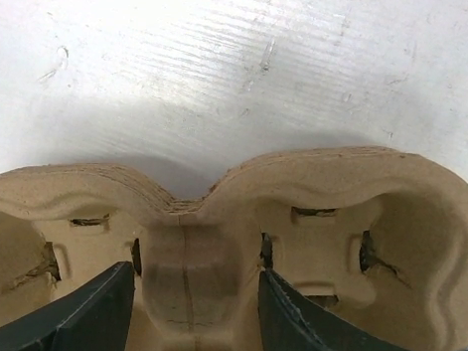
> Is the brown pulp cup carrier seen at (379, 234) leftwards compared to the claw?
no
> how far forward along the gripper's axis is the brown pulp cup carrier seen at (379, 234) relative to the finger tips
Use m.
0.028 m
